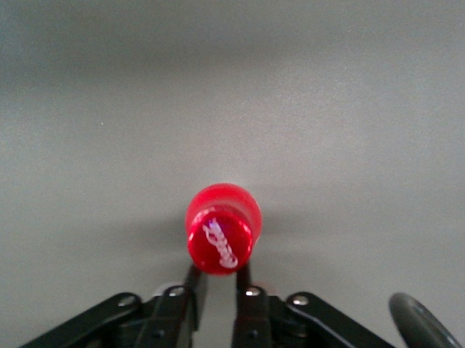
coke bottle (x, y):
[221, 229]
